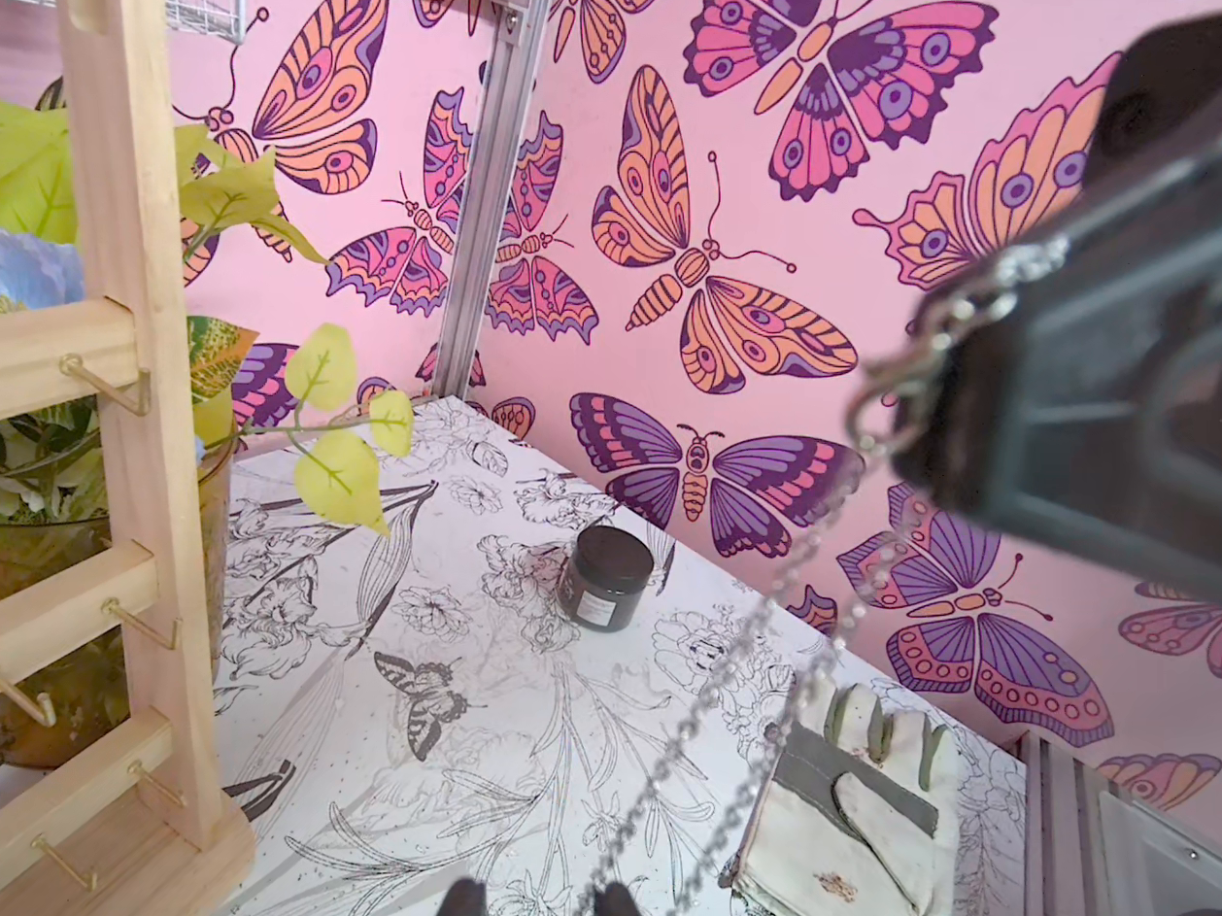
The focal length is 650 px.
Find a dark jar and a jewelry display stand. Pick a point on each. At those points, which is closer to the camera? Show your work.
Dark jar: at (609, 564), depth ≈ 55.3 cm
Jewelry display stand: at (46, 912), depth ≈ 29.8 cm
Comparison: 29.8 < 55.3
Answer: jewelry display stand
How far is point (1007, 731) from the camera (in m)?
0.645
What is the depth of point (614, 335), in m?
0.732
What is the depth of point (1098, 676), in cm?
58.5
